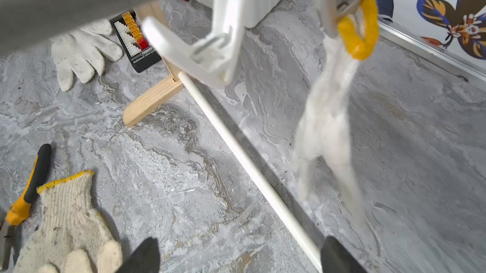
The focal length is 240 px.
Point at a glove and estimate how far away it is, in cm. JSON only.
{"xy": [78, 47], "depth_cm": 47.6}
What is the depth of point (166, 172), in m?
0.33
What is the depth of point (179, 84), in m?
0.39
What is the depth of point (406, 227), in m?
0.27
